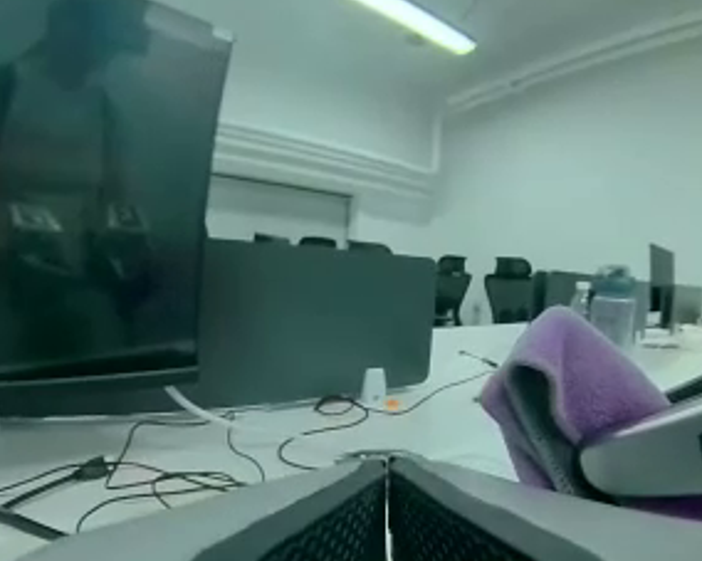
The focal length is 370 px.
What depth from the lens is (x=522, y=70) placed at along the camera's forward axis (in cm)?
291.5

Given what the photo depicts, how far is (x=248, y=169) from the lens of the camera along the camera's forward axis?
11.242 ft

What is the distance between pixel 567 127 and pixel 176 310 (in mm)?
3385

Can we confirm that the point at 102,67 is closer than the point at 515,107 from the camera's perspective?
Yes

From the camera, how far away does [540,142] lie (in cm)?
296.6

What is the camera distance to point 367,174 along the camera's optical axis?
3.713m

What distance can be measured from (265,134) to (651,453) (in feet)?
11.074

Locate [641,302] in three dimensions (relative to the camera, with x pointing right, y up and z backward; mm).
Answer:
(1074, -85, -1168)

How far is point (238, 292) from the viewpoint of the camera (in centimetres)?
50.2

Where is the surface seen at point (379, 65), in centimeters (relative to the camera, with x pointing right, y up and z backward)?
(27.5, 224.7, -358.4)

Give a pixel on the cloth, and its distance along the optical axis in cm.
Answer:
(557, 376), 12.5 cm

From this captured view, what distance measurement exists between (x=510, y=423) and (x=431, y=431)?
1.316 ft

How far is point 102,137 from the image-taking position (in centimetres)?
28.2

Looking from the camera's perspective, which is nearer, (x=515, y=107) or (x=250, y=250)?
(x=250, y=250)

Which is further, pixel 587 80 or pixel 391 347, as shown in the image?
pixel 587 80

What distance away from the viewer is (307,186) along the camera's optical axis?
3811 mm

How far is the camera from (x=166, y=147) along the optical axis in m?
0.323

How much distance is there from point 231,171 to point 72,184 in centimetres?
344.0
